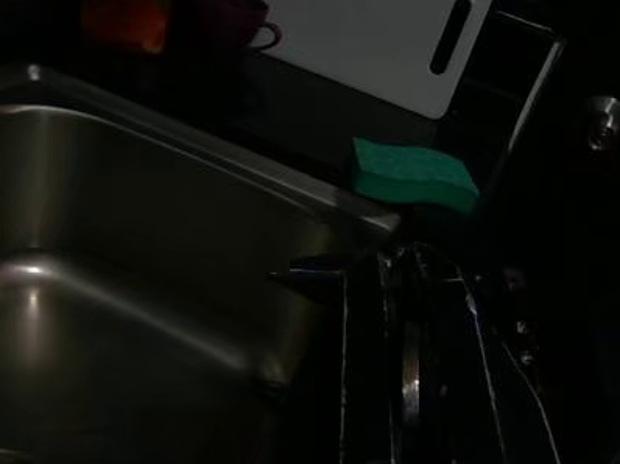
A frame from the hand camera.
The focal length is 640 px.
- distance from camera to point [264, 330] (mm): 620
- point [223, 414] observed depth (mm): 586
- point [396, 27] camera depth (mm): 728
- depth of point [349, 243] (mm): 556
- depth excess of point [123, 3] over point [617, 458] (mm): 478
